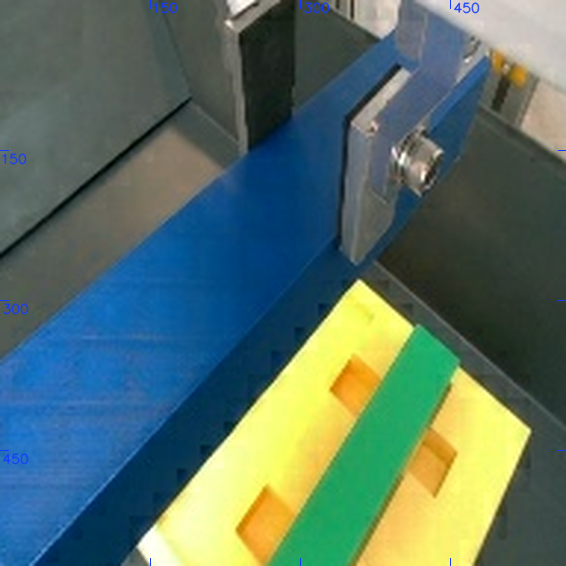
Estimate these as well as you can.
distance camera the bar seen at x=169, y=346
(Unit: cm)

Around 12.5 cm.

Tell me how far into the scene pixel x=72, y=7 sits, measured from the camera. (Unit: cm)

Around 50.0 cm.

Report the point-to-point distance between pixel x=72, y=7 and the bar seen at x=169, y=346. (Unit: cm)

Around 48.8 cm.

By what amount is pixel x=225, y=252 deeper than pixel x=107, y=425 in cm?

Around 2.9 cm.

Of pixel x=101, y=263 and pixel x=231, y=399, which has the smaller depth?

Pixel x=231, y=399.

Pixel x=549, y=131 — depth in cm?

Around 38.9 cm.

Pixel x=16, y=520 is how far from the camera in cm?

Around 10.1 cm.

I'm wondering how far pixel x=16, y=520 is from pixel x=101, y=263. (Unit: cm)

Around 38.9 cm.

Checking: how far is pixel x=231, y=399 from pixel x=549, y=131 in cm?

Around 37.3 cm.

